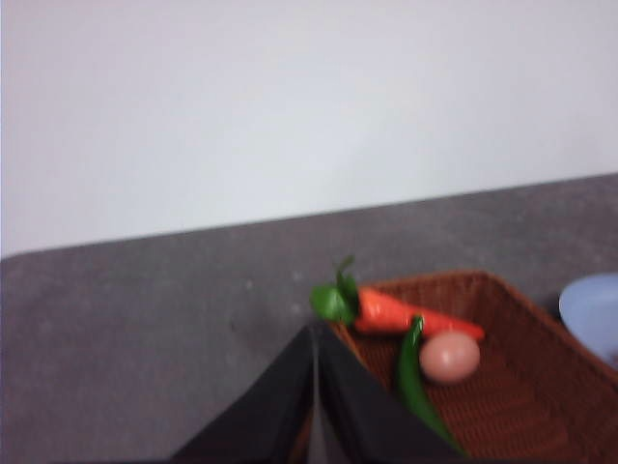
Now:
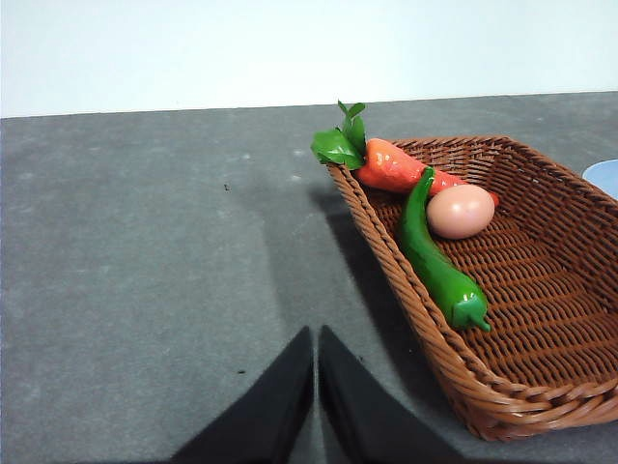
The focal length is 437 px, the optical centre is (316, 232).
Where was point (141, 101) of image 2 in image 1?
[148, 227]
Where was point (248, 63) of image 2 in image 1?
[246, 186]
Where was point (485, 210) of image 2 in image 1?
[471, 357]
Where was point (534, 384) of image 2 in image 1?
out of view
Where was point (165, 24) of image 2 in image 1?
[170, 161]
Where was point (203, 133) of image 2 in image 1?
[207, 259]
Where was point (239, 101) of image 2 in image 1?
[239, 218]
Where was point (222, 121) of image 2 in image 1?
[224, 242]
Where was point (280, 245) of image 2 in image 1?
hidden
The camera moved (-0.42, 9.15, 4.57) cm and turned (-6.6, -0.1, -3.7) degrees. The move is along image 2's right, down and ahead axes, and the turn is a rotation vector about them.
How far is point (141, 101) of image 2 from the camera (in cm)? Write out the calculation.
In image 1: (148, 227)
Lens distortion: small
Without the rotation = (148, 227) rotated by (6.6, 0.1, 3.7) degrees = (150, 165)
Shift in y = 165 - 101 = 64 px
Pixels from centre = 165 - 232 = -67 px
Depth = (focal length · move down - pixels from centre · move ahead) / shift = (437 · 9.15 - (-67) · 4.57) / 64 = (3998.55 - (-306.19)) / 64 = 4304.74 / 64 = 67.3 cm
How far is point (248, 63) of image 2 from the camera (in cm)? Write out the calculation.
In image 1: (246, 186)
Lens distortion: small
Without the rotation = (246, 186) rotated by (6.6, 0.1, 3.7) degrees = (250, 130)
Shift in y = 130 - 63 = 67 px
Pixels from centre = 130 - 232 = -102 px
Depth = (focal length · move down - pixels from centre · move ahead) / shift = (437 · 9.15 - (-102) · 4.57) / 67 = (3998.55 - (-466.14)) / 67 = 4464.69 / 67 = 66.6 cm
